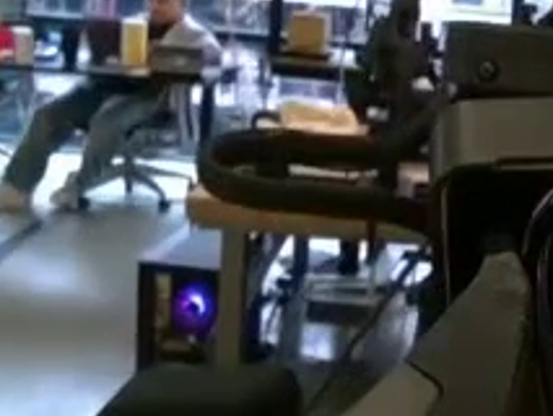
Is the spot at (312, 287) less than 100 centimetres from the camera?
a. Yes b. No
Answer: b
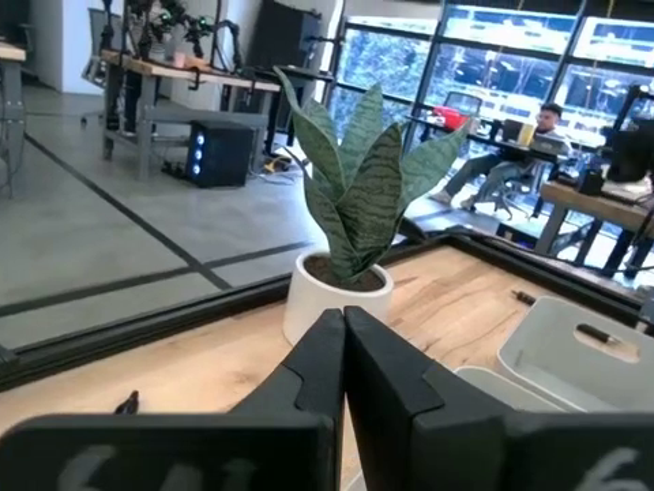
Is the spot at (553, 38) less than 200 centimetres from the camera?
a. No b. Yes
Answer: a
